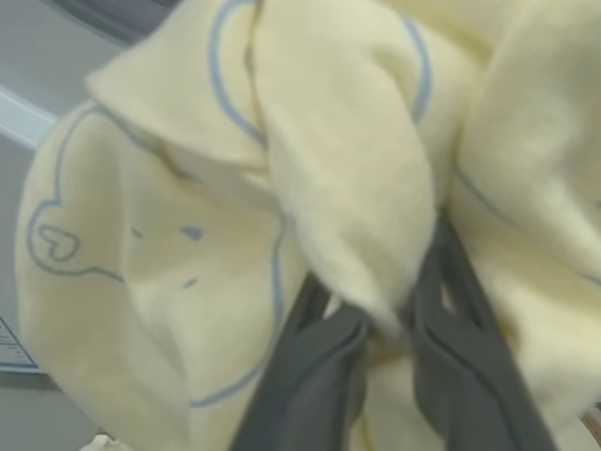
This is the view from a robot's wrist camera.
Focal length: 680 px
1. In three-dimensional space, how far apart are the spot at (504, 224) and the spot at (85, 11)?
It's about 28.9 centimeters.
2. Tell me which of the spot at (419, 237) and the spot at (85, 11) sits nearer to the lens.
The spot at (419, 237) is nearer the lens.
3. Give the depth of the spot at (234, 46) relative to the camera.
9.7 centimeters, roughly.
